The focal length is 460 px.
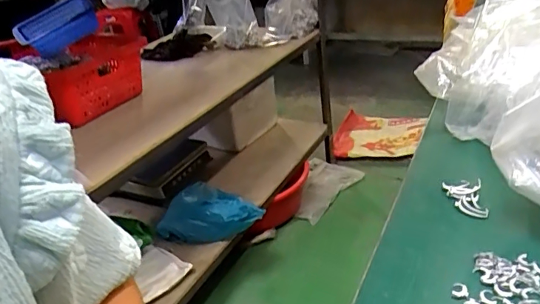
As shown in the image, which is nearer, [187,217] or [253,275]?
[187,217]

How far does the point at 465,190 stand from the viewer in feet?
1.542

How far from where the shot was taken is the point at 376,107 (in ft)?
7.574

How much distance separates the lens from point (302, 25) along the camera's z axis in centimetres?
157.5

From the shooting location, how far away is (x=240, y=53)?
1.558 meters

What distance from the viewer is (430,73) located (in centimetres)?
69.0

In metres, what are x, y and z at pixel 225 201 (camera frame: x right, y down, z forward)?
(-0.121, 0.135, 1.280)

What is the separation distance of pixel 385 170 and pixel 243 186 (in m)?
0.556

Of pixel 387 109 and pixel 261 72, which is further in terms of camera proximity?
pixel 387 109

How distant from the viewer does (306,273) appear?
143.8 cm

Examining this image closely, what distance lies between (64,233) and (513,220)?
1.242 feet

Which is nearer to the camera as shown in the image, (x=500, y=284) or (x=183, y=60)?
(x=500, y=284)

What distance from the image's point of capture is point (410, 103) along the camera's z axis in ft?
7.134

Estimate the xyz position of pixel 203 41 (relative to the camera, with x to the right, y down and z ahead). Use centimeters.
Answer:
(-23.6, -39.4, 165.5)

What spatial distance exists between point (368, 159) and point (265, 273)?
27.05 inches

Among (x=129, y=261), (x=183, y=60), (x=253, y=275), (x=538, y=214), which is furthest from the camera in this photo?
(x=183, y=60)

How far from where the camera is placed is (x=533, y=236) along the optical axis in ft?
1.330

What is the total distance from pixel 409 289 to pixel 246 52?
49.10 inches

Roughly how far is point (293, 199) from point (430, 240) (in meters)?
1.222

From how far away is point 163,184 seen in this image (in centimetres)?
154.3

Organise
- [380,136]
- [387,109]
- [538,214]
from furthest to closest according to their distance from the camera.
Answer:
[387,109], [380,136], [538,214]

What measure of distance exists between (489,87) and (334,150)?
55.69 inches

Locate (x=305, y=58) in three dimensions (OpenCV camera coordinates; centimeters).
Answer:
(20.4, -53.9, 269.7)
